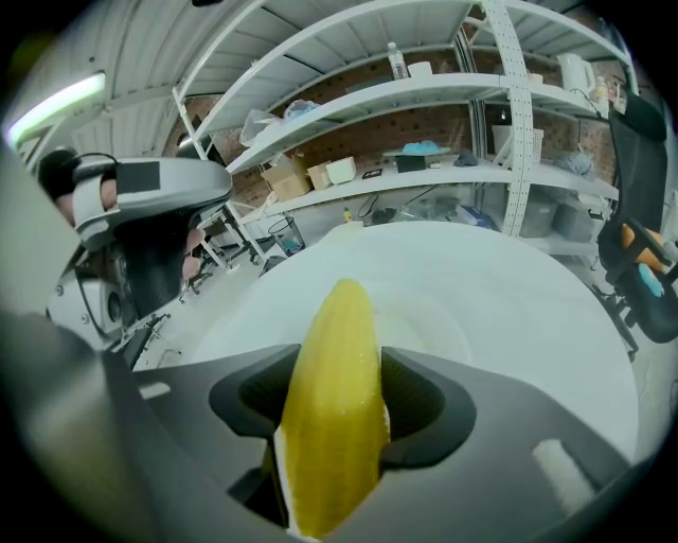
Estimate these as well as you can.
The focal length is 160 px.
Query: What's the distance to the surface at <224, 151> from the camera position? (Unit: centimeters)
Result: 145.0 centimeters
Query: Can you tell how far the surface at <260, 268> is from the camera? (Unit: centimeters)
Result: 169.1 centimeters
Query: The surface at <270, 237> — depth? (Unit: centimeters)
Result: 203.0 centimeters
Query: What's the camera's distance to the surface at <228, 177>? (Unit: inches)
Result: 3.4 inches
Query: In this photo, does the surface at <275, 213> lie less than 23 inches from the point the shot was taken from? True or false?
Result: False
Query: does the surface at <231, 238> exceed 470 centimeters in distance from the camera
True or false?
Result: False
